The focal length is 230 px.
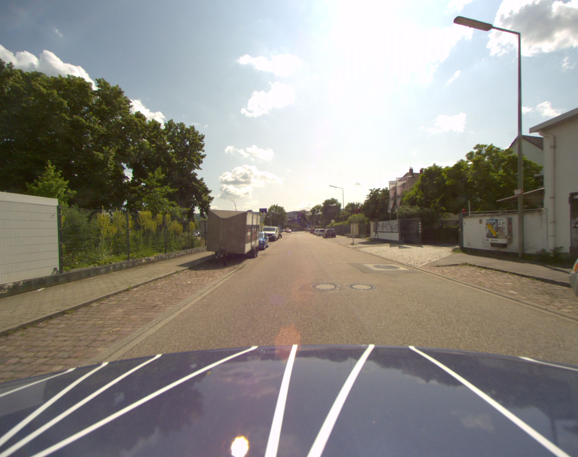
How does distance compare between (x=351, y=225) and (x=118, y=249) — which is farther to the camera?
(x=351, y=225)

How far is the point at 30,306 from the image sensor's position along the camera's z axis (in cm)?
511

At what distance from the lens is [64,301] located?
5470 millimetres

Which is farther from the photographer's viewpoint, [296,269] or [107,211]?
[107,211]

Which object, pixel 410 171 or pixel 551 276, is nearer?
pixel 551 276

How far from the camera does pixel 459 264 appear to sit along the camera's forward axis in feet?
29.2

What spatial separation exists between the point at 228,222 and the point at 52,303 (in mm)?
6395

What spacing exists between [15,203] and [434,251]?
1721 centimetres

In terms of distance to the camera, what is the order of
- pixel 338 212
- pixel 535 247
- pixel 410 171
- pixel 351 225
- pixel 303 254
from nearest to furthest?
1. pixel 535 247
2. pixel 303 254
3. pixel 351 225
4. pixel 410 171
5. pixel 338 212

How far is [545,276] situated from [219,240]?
1165 cm

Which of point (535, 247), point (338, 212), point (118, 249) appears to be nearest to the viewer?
point (535, 247)

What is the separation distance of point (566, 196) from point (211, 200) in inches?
1026

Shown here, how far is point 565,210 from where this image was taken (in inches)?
271

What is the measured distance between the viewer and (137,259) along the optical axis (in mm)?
11165

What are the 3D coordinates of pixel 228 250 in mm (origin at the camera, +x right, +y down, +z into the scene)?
(-2872, 1070, 10964)

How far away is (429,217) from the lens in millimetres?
18005

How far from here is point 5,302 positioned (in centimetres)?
520

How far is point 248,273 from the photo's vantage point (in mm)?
9111

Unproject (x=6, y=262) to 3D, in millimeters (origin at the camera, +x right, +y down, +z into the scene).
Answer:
(-7416, 907, 6186)

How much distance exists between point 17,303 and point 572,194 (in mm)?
15195

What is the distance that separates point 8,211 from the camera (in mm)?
6271

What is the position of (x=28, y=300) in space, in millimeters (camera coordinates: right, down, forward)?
(-6156, 1704, 5534)

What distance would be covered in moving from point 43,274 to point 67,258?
11.6 ft
